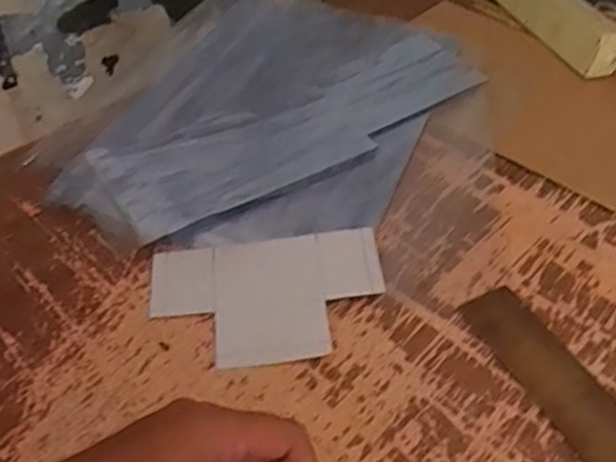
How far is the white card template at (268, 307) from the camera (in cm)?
46.3
